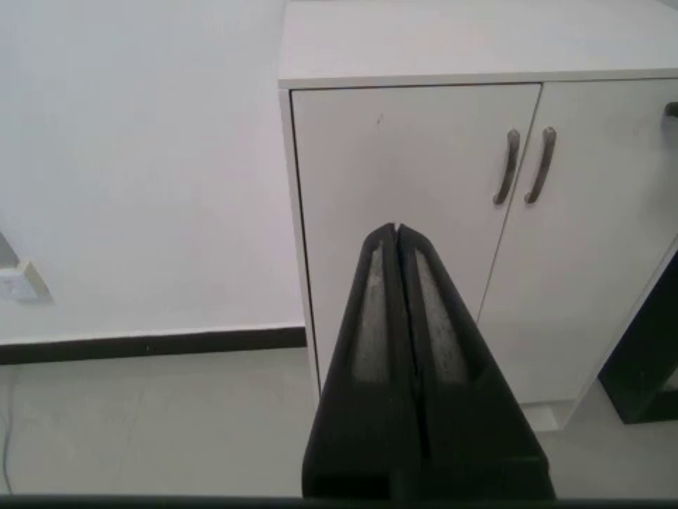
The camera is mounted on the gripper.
The depth at the surface at [567, 88] is 42.4 cm.
Depth-wise, of the surface at [541, 108] and the surface at [219, 86], the nearer is the surface at [541, 108].
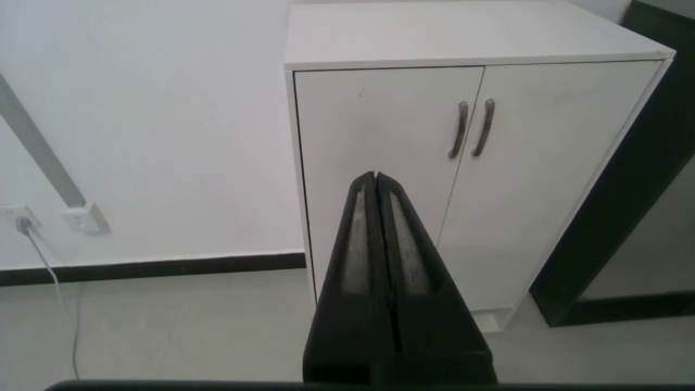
The depth at the surface at [16, 88] is 65.6 cm.
Depth-wise, of the surface at [335, 57] and the surface at [117, 306], the nearer is the surface at [335, 57].
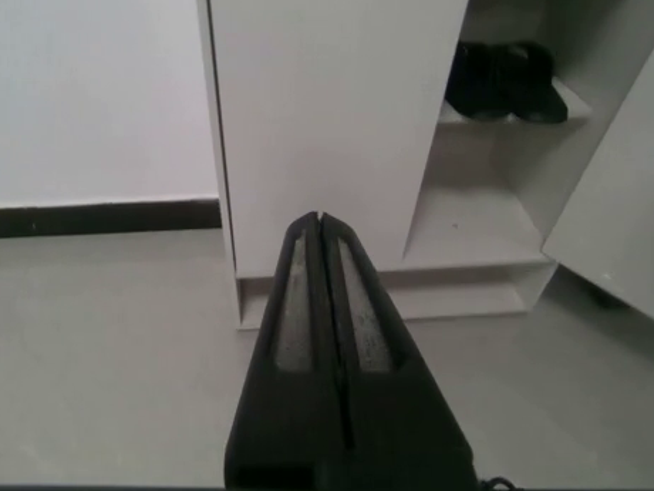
The depth at the surface at [20, 108] is 68.5 cm.
Depth-wise, of the surface at [437, 66] and the surface at [475, 134], the nearer is the surface at [437, 66].
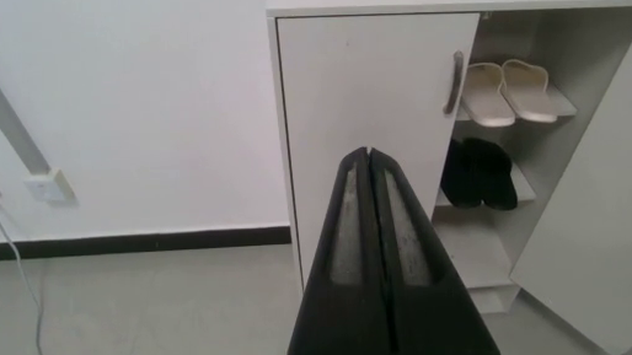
The depth at the surface at [348, 92] is 50.5 cm.
Depth-wise, of the surface at [68, 348] and the surface at [158, 89], the nearer is the surface at [158, 89].
